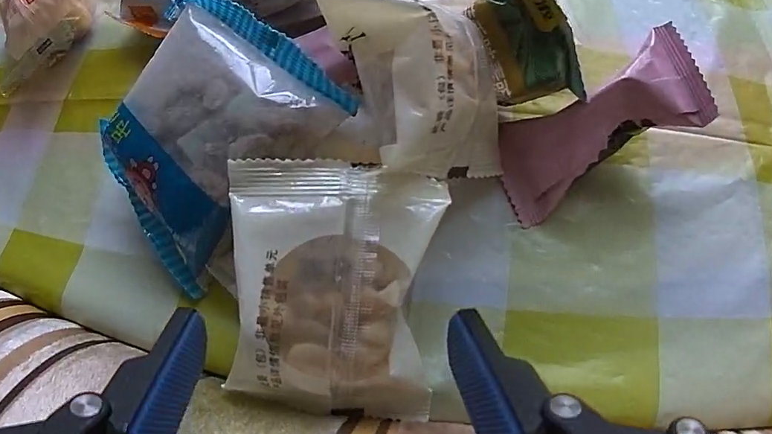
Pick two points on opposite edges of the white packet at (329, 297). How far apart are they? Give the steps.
Physical span: about 7.1 cm
Endpoints: (320, 412), (341, 162)
Span in the image = sqrt((341 - 320)^2 + (412 - 162)^2) = 251 px
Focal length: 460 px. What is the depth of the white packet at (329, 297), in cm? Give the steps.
Depth = focal length * physical span / span in the image = 460 * 7.1 / 251 = 13.0 cm
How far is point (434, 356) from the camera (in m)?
0.132
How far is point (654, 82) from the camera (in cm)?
11.4
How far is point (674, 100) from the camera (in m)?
0.112
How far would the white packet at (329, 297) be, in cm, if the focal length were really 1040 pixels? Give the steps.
Depth = focal length * physical span / span in the image = 1040 * 7.1 / 251 = 29.4 cm
